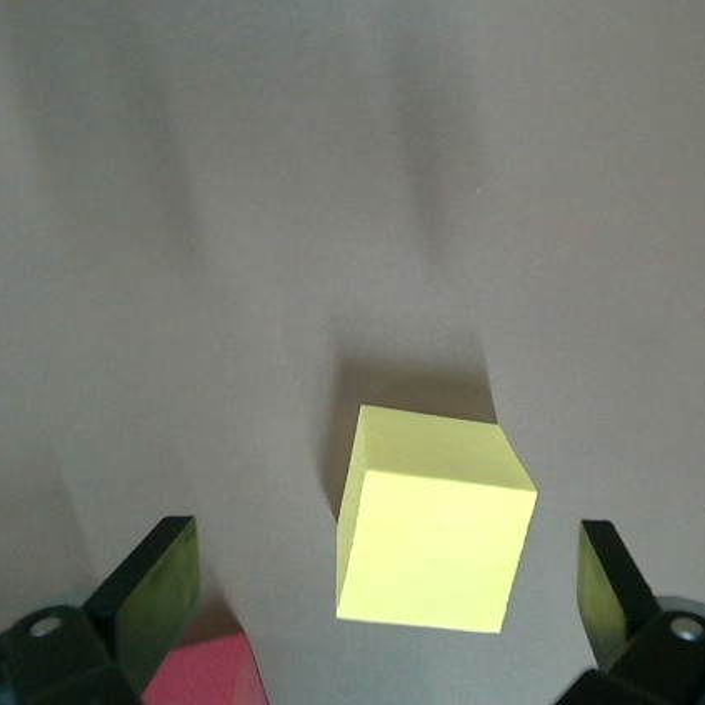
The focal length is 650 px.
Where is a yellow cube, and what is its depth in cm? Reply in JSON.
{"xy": [440, 495], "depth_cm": 22.4}
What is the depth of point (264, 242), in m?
0.255
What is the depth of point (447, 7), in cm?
24.3
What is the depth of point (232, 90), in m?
0.241
